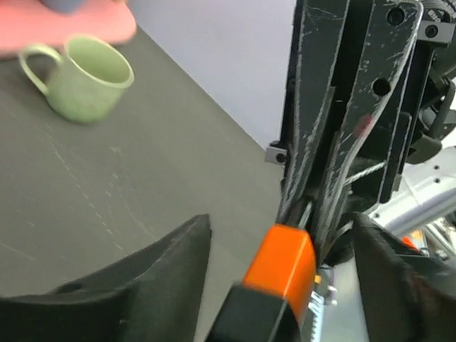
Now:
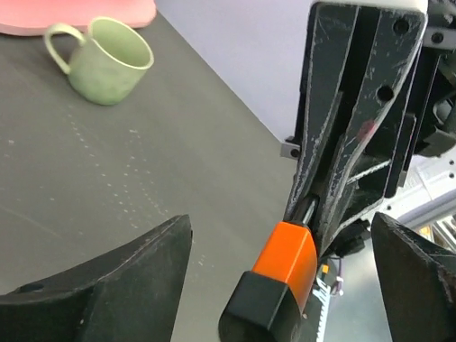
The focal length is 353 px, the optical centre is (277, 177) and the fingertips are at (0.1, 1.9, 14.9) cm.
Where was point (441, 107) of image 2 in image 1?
[425, 113]
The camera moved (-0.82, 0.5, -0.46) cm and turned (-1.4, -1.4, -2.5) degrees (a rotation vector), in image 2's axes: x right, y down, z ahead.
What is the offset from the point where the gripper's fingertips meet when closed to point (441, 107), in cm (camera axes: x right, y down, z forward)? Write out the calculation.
Same point in image 1: (425, 113)
Lens distortion: small
Without the rotation = (425, 113) rotated by (1.4, 1.4, 2.5) degrees = (439, 110)
Parallax in y = 110 - 107 = 3 px, too small to triangulate
Depth ≈ 29.4 cm
Right of the camera = (x - centre x) · depth / focal length = (441 - 277) · 29.4 / 353 = 13.7 cm
Down from the camera = (y - centre y) · depth / focal length = (107 - 177) · 29.4 / 353 = -5.8 cm
Offset = (right, down, depth) - fingertips = (13.7, -5.8, 29.4) - (0.1, 1.9, 14.9) = (13.6, -7.7, 14.5) cm
Would closing now pinch that exact spot? no
